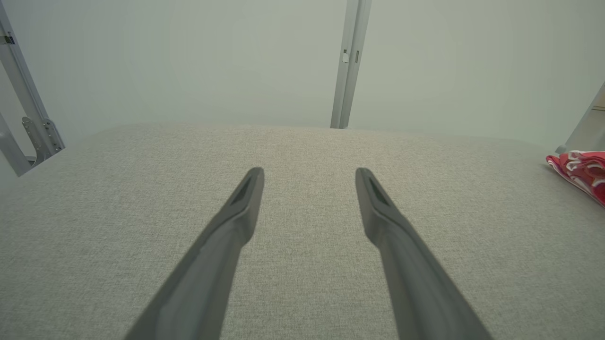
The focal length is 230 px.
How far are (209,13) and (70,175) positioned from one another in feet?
1.817

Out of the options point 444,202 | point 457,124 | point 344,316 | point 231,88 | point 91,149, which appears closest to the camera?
point 344,316

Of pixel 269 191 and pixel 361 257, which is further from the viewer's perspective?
pixel 269 191

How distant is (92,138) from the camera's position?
1.392 feet

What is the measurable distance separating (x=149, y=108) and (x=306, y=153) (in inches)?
26.39

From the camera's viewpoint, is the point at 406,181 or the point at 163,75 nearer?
the point at 406,181

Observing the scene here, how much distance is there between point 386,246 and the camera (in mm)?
78

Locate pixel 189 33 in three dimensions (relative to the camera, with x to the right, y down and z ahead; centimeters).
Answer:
(-33.1, -37.8, 66.1)

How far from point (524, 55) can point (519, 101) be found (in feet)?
0.543

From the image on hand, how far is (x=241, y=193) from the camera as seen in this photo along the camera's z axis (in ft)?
0.289

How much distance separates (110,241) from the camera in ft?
0.728

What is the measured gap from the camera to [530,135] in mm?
894

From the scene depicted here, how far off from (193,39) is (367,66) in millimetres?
543

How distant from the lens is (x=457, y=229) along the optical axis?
0.265 meters

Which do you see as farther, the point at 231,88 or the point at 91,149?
the point at 231,88

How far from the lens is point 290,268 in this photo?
0.215m

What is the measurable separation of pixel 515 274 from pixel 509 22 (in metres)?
0.844

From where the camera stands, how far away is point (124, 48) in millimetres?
670

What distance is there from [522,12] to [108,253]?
1132 mm

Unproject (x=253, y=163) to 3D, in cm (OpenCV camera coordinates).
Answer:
(-7.5, 0.1, 35.0)

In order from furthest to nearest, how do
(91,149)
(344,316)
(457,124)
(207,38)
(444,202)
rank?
(457,124) → (207,38) → (91,149) → (444,202) → (344,316)

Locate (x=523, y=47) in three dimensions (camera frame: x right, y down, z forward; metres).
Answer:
(0.736, -0.382, 0.727)

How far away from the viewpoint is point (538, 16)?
2.226 ft
